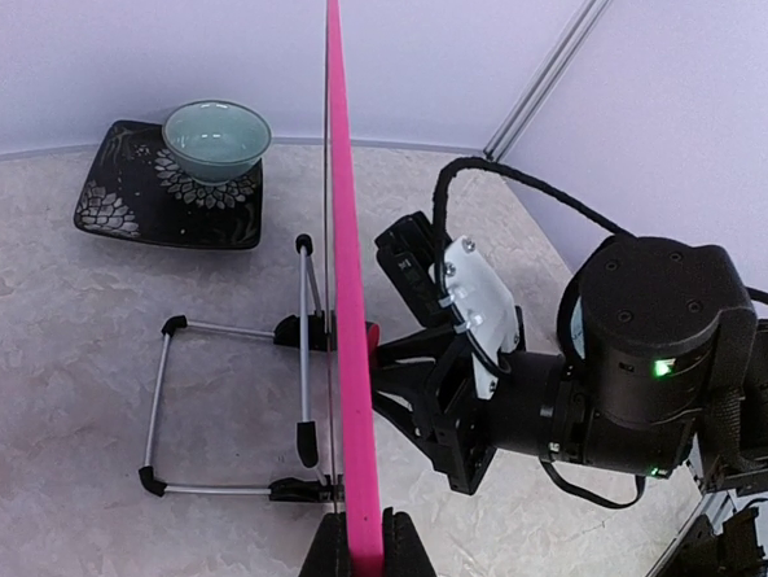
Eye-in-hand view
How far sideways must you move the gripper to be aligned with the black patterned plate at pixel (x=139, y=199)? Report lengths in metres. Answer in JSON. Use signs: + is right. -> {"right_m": -0.234}
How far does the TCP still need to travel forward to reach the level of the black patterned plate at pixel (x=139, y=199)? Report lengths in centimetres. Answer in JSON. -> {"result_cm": 38.3}
